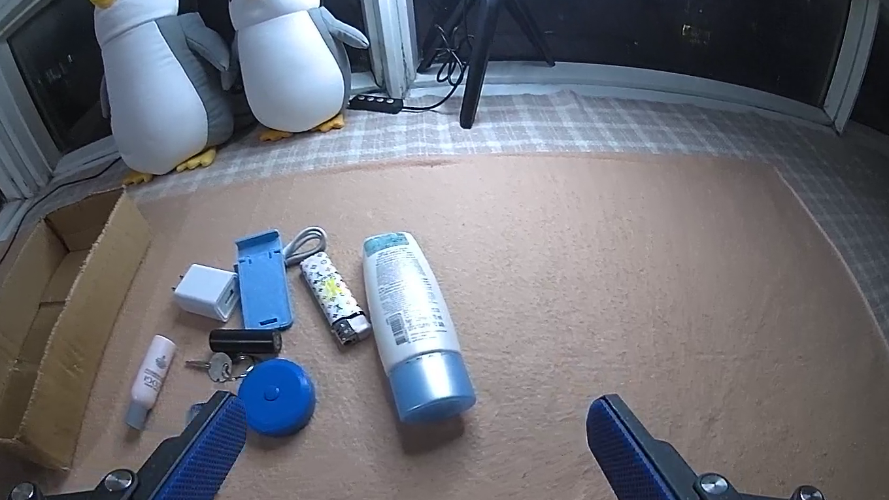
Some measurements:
If the two objects switched spots, which would shift right in the camera's view, the blue round tape measure or the blue cap near (433, 387)? The blue round tape measure
Looking at this photo, which side of the blue cap near (433, 387) holds the blue round tape measure, left or right? Left
Which half, bottom or top, does the blue stand near (262, 282) occupy after the frame is given a three-quarter turn clockwise? Bottom
